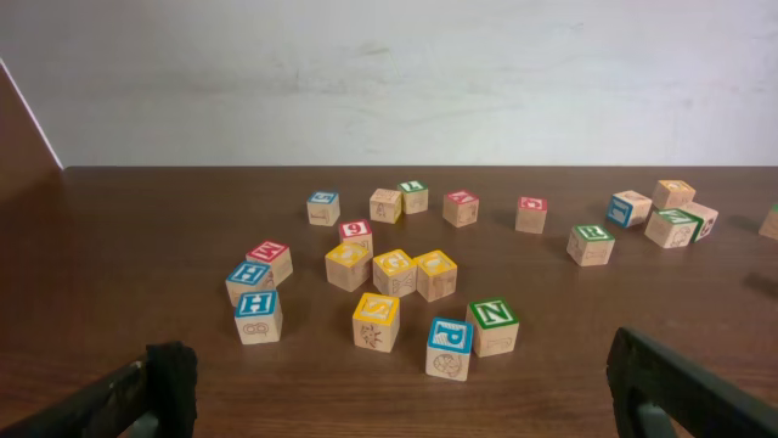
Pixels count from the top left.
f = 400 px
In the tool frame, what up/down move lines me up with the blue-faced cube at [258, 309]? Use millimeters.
down by 125
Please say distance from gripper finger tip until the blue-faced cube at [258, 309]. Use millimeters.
237
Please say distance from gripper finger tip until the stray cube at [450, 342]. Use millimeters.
195
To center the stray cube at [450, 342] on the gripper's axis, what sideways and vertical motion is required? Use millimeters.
right by 43, down by 128
